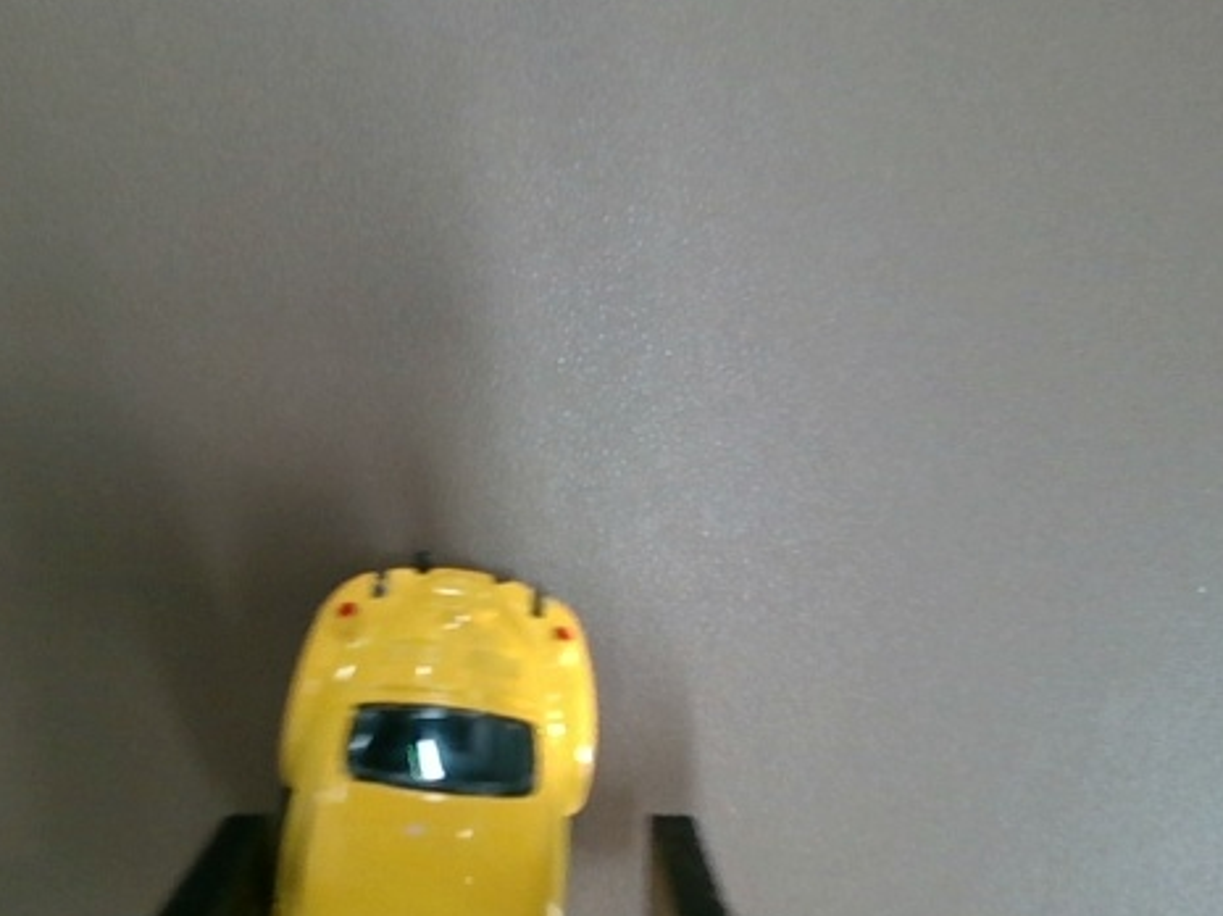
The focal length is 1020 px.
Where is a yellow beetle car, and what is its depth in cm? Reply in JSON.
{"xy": [443, 701], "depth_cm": 13.2}
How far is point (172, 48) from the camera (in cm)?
15.4
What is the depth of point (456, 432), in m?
0.16
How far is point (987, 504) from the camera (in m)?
0.17
